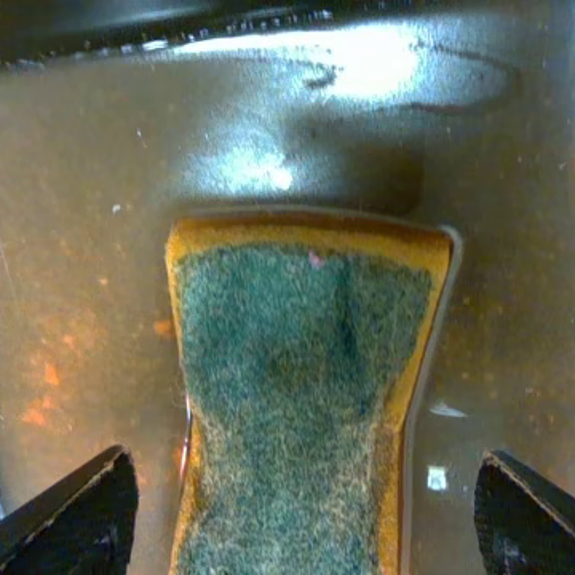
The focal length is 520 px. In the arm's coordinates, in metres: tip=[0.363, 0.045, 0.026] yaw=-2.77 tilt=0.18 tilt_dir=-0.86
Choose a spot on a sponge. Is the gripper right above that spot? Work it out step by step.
Sponge: at (305, 289)
Where the gripper would land: (303, 465)
Gap right in the picture ~ 0.000 m
Gap up in the picture ~ 0.034 m
Picture right, in the arm's axes = (cos(yaw), sin(yaw)) = (cos(-2.77), sin(-2.77)) = (-0.932, -0.363)
Picture up, in the arm's axes = (-sin(yaw), cos(yaw)) = (0.363, -0.932)
Move = gap right * picture right + gap up * picture up = 0.000 * (-0.932, -0.363) + 0.034 * (0.363, -0.932) = (0.012, -0.032) m
New position = tip + move = (0.363, 0.045) + (0.012, -0.032) = (0.375, 0.013) m
Length of the move = sqrt(0.012**2 + (-0.032)**2) = 0.034 m
Lined up (within 0.02 m)? 0.034 >= 0.02, so no
